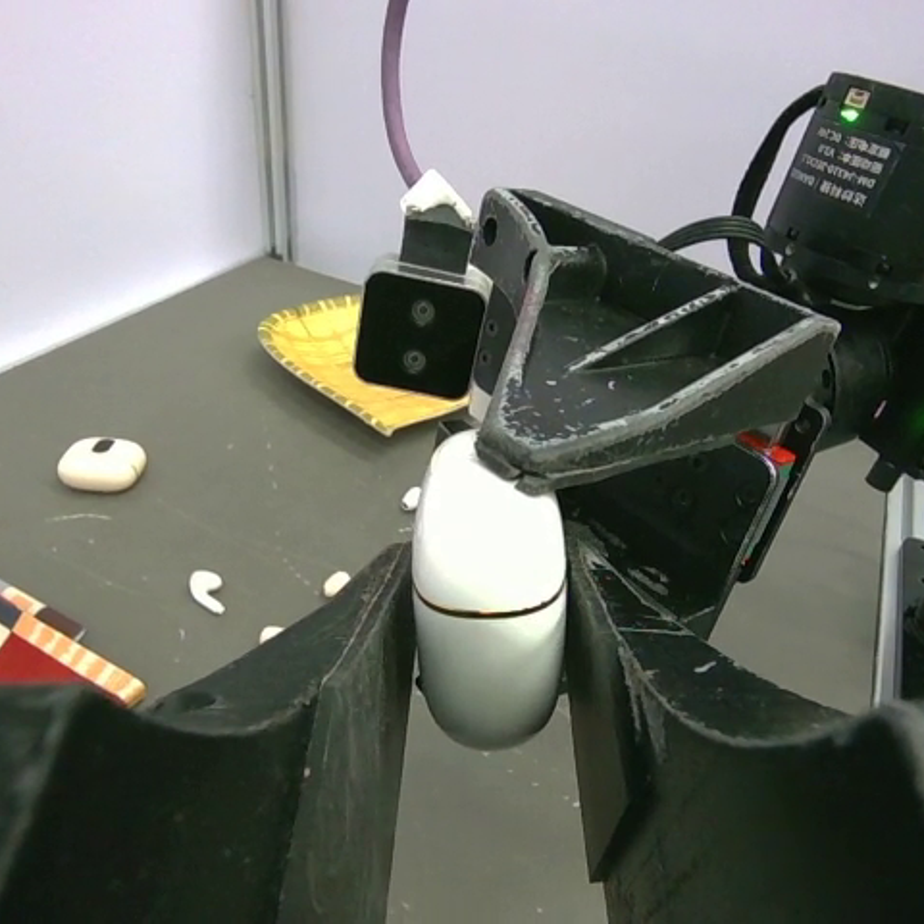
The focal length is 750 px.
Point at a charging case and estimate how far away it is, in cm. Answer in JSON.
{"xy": [487, 616], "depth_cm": 10.6}
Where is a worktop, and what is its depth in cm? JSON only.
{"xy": [243, 441], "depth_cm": 59.0}
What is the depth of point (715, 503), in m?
0.176
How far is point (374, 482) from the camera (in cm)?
56.6
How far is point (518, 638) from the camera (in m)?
0.108
